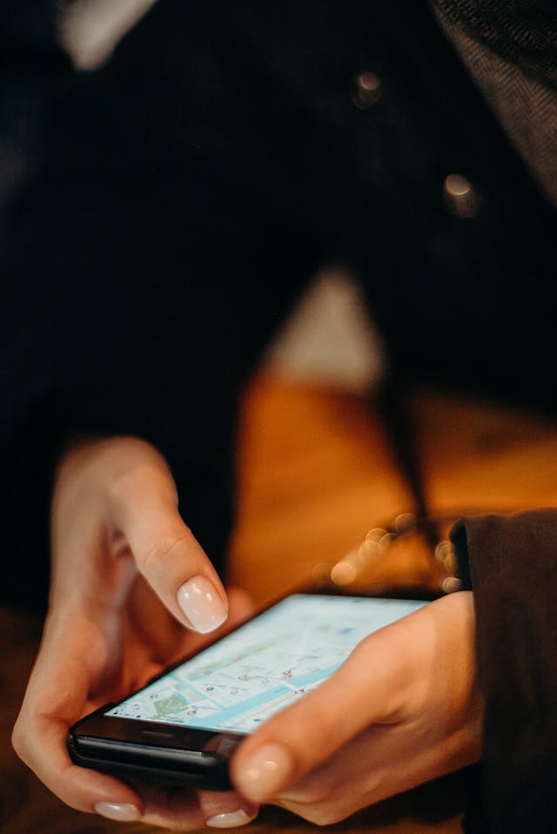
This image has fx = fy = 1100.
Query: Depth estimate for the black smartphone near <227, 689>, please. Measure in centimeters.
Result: 31.8 cm
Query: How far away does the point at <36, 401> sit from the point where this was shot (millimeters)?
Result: 422 mm
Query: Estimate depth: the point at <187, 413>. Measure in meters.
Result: 0.459 m
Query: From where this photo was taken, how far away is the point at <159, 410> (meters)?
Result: 0.447 m
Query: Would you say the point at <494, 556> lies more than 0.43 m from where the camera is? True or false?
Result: false
